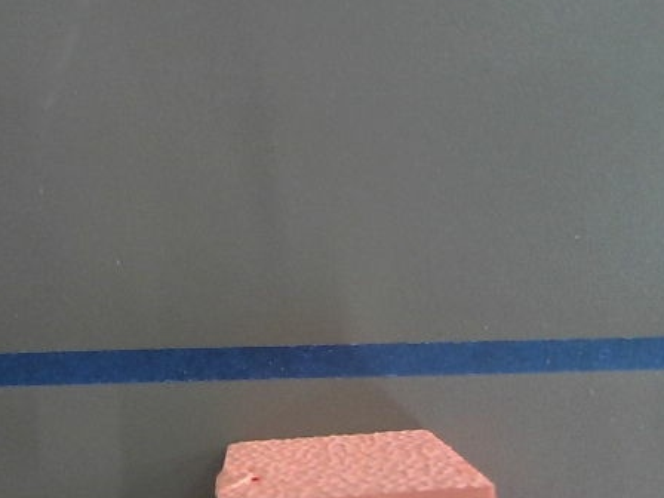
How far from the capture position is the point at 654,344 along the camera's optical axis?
0.218 m

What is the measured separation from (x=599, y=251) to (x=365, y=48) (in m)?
0.096

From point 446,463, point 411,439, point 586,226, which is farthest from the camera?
point 586,226

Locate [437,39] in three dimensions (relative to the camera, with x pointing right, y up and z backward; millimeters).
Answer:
(33, 66, -219)

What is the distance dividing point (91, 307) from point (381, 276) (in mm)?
88

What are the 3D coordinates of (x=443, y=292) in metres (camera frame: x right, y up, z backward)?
(0.034, -0.013, -0.213)

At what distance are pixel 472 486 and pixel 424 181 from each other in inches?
3.82

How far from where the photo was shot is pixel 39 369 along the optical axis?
0.198m

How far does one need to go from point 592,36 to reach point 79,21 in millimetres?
161

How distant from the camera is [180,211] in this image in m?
0.206

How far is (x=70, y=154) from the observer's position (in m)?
0.204

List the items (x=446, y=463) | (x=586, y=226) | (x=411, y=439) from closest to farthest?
(x=446, y=463) < (x=411, y=439) < (x=586, y=226)

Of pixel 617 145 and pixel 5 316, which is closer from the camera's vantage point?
pixel 5 316

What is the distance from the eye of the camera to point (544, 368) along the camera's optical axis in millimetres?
214

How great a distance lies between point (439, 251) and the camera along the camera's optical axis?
21.4cm

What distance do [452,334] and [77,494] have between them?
0.395 feet

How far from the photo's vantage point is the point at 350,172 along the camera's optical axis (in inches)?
8.38

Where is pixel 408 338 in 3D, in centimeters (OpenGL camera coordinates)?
(2.3, -2.7, -21.0)

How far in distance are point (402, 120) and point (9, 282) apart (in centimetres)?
12.9

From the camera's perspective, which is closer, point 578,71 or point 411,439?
point 411,439

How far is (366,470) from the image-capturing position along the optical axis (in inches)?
6.53

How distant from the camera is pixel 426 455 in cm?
17.7
